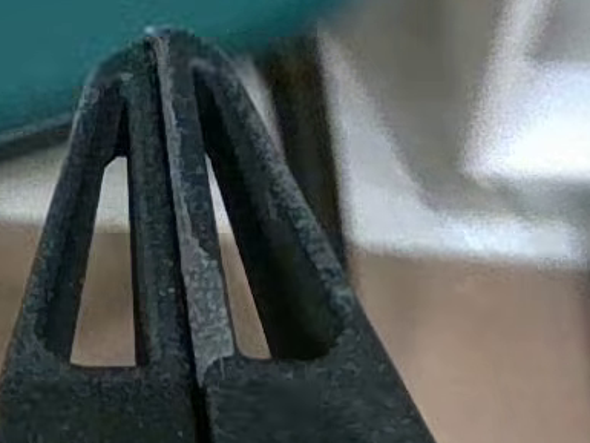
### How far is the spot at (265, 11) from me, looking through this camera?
42.7 cm

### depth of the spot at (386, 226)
107.8 cm

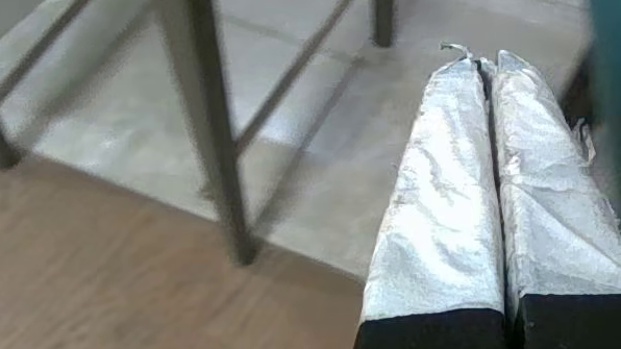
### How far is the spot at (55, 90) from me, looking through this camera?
103.9 cm

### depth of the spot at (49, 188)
94.5 cm

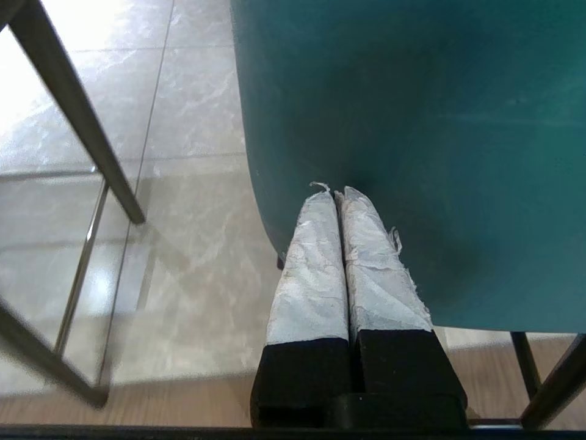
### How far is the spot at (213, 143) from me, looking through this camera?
117.4 cm

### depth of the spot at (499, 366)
77.1 cm

